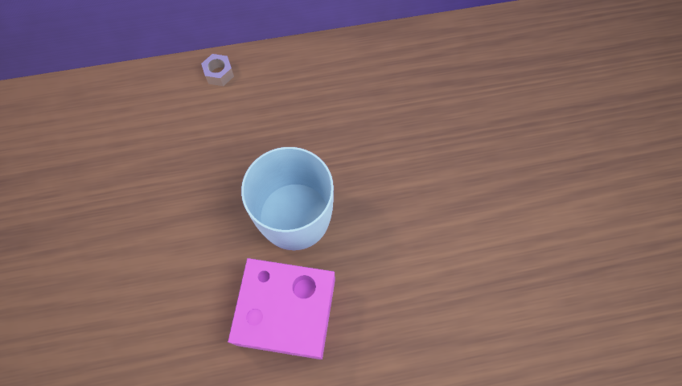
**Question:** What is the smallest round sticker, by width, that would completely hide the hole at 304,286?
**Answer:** 2 cm

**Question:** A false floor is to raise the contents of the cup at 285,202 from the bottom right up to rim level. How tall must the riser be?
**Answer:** 8 cm

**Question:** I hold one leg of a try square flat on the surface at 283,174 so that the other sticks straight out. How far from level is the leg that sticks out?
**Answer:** 5°

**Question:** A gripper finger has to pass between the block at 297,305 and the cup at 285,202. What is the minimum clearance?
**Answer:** 2 cm

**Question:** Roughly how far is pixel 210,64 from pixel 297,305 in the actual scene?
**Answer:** 31 cm

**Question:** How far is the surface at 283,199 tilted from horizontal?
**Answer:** 0°

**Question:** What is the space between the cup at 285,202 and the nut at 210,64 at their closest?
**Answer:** 15 cm

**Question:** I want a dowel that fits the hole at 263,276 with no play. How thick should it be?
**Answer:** 1 cm

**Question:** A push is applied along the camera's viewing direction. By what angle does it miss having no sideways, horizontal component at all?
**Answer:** 22°

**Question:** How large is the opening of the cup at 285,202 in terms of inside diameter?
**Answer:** 8 cm

